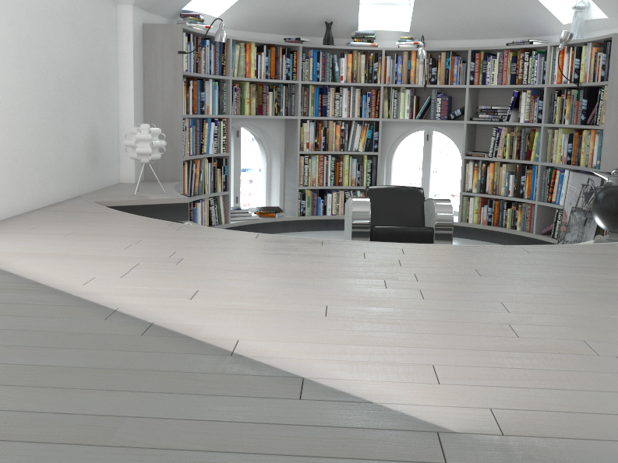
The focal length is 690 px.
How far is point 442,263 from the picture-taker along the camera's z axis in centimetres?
307

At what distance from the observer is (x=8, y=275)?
265 cm

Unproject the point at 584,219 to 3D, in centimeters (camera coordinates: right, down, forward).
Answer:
(240, -10, 603)

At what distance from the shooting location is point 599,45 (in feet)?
20.2

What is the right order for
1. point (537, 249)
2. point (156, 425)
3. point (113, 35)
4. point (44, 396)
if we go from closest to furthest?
point (156, 425)
point (44, 396)
point (537, 249)
point (113, 35)

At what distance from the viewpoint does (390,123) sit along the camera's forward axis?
8.03 metres

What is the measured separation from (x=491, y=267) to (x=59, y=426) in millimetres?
2076

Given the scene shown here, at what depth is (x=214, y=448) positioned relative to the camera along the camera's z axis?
1.36 meters

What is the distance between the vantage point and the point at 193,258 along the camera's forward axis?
303cm

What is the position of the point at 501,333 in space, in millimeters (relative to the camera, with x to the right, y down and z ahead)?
(587, 311, 2111)

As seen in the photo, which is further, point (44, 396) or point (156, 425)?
point (44, 396)

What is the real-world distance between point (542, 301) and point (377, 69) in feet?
18.1

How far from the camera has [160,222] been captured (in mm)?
3964

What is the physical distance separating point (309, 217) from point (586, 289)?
5200 millimetres

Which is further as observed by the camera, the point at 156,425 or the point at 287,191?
the point at 287,191

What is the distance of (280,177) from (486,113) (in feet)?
7.80

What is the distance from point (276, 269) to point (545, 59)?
4937 mm

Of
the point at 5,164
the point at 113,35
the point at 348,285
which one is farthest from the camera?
the point at 113,35

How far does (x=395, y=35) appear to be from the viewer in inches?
306

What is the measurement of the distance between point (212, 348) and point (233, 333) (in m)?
0.14

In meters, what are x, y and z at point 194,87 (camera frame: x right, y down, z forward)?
(-1.07, -1.35, 6.42)

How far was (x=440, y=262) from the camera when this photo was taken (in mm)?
3087

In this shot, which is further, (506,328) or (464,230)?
(464,230)
